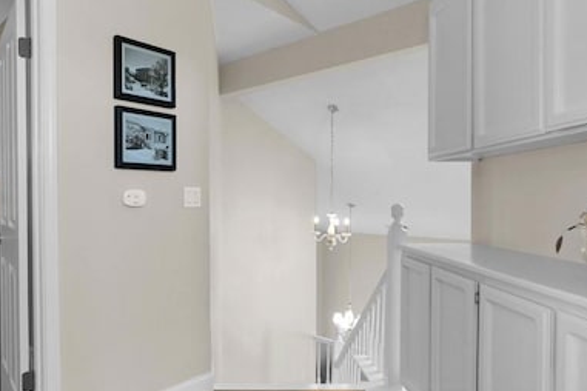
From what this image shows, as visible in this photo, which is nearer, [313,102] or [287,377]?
[313,102]

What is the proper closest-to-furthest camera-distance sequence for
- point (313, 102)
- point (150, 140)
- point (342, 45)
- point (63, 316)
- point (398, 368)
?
point (63, 316) < point (150, 140) < point (398, 368) < point (342, 45) < point (313, 102)

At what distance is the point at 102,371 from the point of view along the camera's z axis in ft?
7.08

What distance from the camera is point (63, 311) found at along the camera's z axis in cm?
200

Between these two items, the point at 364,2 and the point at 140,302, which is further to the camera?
the point at 364,2

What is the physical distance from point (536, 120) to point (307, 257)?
17.2ft

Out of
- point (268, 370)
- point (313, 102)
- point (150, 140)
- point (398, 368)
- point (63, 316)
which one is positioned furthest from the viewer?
point (268, 370)

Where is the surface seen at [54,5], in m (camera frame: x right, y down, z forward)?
(-1.09, -0.87, 1.97)

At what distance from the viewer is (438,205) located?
6079mm

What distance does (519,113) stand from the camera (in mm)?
1948

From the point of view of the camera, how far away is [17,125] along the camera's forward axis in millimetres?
1952

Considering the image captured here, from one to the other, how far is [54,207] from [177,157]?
2.58 ft

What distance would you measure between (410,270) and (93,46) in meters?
2.01

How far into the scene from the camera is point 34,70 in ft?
6.27

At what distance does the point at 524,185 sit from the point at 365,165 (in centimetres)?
361

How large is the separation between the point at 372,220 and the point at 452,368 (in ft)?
18.2

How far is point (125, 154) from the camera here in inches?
88.8

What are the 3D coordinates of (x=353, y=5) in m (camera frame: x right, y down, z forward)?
(0.40, -1.32, 3.25)

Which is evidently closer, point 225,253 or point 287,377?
point 225,253

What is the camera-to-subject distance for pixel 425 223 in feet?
21.9

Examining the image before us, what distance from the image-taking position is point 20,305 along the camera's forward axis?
196 centimetres

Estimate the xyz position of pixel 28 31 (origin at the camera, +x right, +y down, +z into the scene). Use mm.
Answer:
(-1204, -744, 1944)

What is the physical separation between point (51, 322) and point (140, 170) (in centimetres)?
87
